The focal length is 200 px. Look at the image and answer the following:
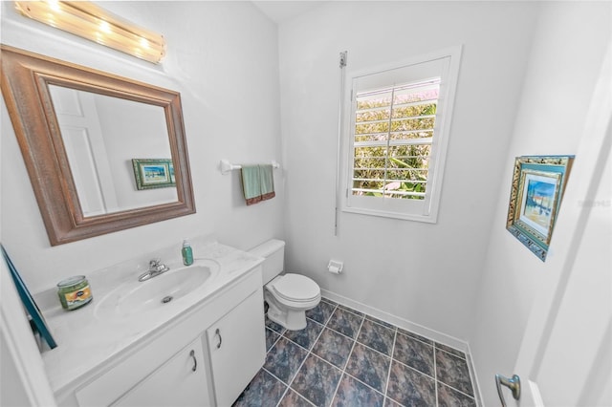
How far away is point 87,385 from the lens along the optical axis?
2.08 feet

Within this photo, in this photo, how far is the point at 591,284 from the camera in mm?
355

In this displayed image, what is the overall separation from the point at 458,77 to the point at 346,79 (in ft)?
2.46

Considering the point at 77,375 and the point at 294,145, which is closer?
the point at 77,375

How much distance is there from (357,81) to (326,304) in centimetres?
204

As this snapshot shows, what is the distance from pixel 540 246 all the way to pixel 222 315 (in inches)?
55.6

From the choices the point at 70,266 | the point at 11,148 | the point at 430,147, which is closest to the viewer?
the point at 11,148

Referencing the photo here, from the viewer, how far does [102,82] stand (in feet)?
3.14

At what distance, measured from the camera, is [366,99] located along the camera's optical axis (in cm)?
160

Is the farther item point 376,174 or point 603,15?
point 376,174

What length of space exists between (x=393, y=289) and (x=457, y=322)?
1.58 feet

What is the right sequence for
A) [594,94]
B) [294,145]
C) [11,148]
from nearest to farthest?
[594,94]
[11,148]
[294,145]

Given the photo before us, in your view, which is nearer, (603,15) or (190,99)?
(603,15)

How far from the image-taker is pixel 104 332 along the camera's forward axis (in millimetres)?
750

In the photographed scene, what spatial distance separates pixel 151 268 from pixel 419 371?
1860mm

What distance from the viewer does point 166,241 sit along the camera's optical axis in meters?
1.25

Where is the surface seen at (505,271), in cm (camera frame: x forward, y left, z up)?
(105, -103, -35)

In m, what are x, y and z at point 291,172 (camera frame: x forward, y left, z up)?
(2.04, 0.15, 0.31)

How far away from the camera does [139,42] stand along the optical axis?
102 cm

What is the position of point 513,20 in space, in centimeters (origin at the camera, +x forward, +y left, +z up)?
(110, -112, 99)

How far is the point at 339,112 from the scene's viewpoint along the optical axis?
1682 millimetres

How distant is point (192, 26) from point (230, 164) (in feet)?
2.83

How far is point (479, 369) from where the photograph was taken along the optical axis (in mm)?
1269
